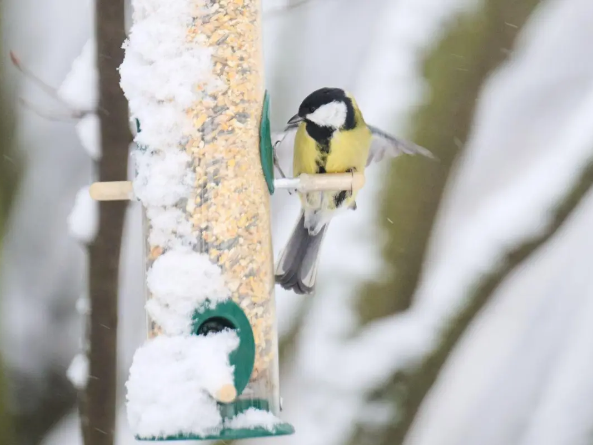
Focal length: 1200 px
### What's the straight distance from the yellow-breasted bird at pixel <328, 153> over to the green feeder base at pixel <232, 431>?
9.6 inches or so.

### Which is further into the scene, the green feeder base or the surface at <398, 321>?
The surface at <398, 321> is further.

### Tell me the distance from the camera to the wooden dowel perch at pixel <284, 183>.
27.6 inches or so.

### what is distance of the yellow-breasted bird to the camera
Looks like 31.4 inches.

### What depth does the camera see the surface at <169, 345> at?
Approximately 24.7 inches.

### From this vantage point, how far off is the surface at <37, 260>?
Roughly 34.3 inches.

